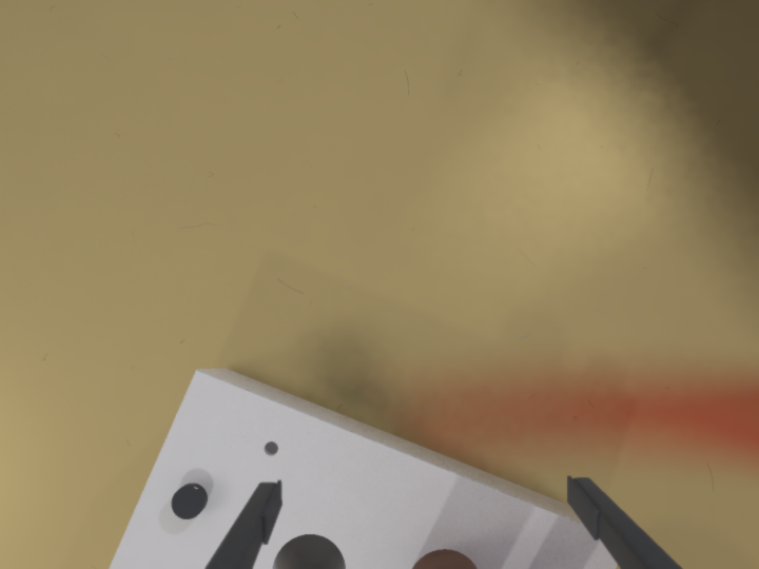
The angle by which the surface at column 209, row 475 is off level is 0°.
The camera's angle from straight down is 8°.
